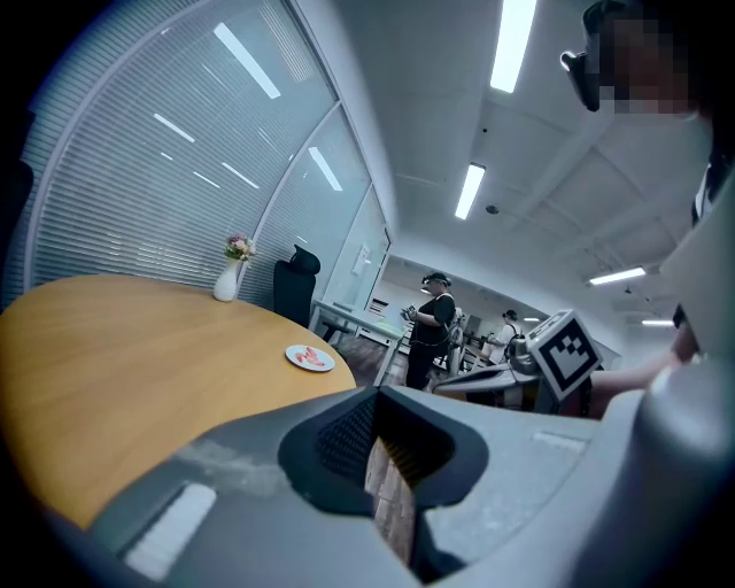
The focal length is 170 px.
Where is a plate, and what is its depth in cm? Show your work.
Pixel: (310, 358)
Opposite edges: (284, 352), (335, 365)
Apparent size = sqrt((335 - 284)^2 + (365 - 352)^2) = 53 px
True size: about 15.8 cm
Depth = focal length * true size / apparent size = 170 * 15.8 / 53 = 50.7 cm
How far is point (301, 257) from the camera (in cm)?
119.2
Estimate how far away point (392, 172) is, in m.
2.429
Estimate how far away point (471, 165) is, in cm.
159.9
